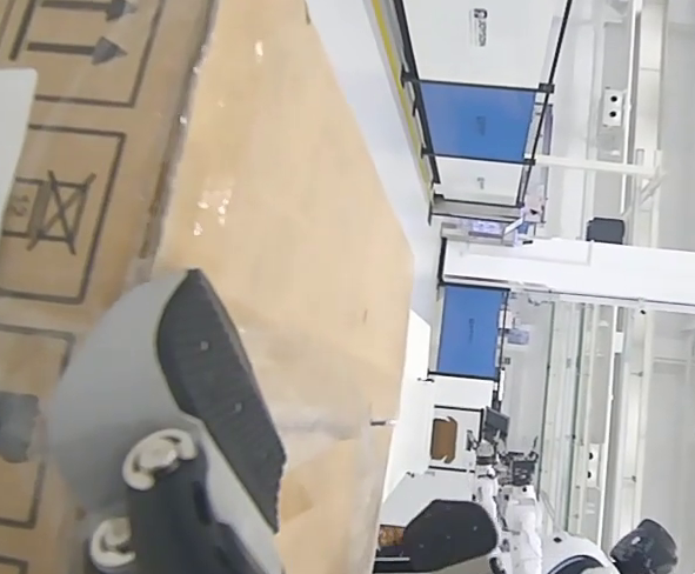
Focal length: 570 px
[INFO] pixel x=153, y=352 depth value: 0.1 m.
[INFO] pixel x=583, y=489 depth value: 6.4 m.
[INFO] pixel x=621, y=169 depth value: 6.2 m.
